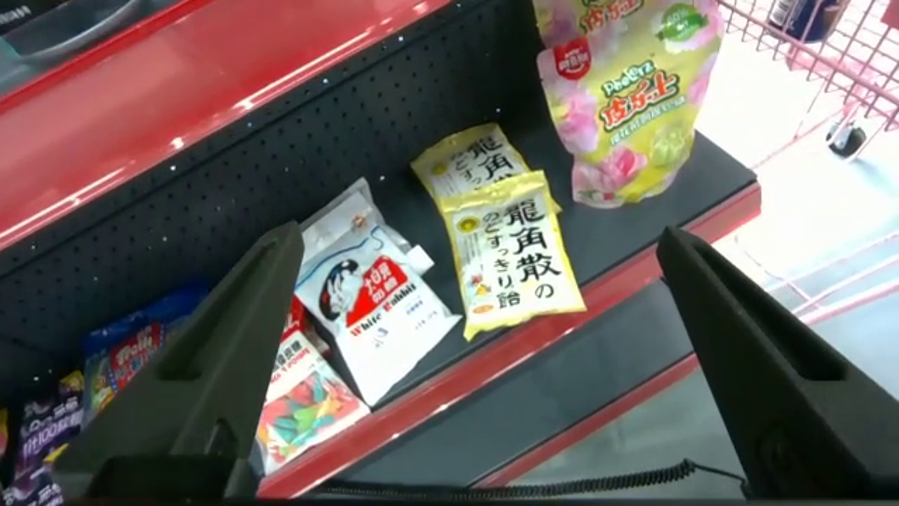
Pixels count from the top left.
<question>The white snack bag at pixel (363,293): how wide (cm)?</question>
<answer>11.6 centimeters</answer>
